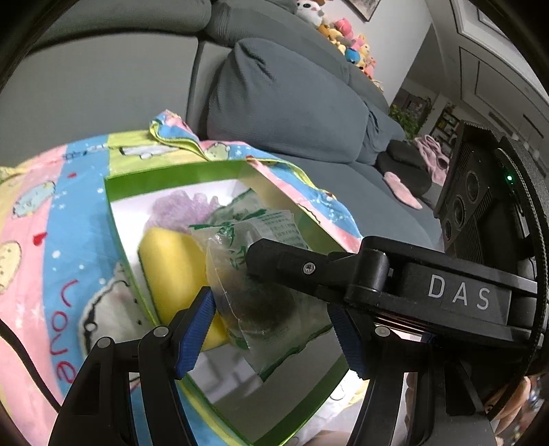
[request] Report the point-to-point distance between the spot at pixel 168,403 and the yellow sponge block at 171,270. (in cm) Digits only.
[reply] 9.6
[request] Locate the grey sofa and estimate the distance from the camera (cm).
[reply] 292,102, 49.7 cm
